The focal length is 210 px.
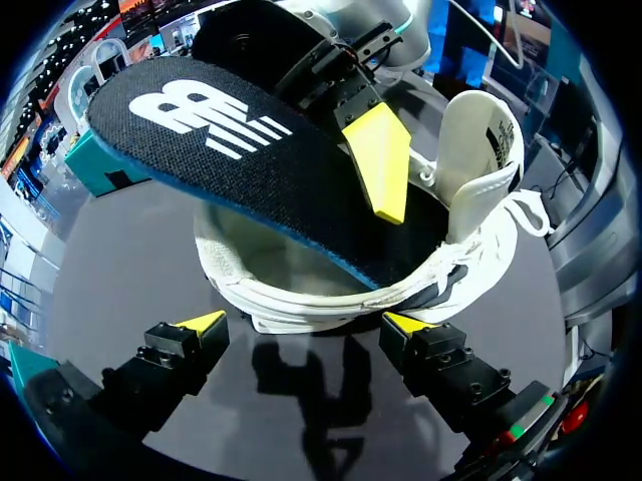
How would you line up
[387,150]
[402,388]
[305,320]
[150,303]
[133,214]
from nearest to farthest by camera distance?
[387,150] < [305,320] < [402,388] < [150,303] < [133,214]

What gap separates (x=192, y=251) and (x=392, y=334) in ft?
0.72

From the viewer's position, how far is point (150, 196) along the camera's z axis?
26.8 cm

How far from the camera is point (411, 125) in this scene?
32.1cm

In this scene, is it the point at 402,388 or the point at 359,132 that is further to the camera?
the point at 402,388

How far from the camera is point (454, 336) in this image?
67 mm

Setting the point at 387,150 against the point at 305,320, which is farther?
the point at 305,320

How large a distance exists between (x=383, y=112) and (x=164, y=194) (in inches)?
12.85

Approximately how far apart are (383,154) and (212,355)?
0.12 meters

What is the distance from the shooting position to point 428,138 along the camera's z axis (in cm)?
30.0

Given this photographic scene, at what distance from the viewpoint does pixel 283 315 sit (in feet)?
0.37

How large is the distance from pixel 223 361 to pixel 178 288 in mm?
95

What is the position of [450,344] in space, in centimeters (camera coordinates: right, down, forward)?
(5.6, 4.3, 6.5)

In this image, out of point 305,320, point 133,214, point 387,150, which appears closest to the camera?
point 387,150

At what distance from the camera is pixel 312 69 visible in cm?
8.9

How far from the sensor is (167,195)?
26.4 centimetres

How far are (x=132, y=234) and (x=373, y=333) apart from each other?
1.122 feet

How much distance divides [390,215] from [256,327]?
14.6 centimetres

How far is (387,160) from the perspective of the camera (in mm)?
69

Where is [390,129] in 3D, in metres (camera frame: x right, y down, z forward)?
(0.030, -0.042, 0.070)

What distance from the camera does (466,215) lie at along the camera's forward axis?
7.8cm

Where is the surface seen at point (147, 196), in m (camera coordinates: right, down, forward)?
(-0.275, -0.070, 0.269)

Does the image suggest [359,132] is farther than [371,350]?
No
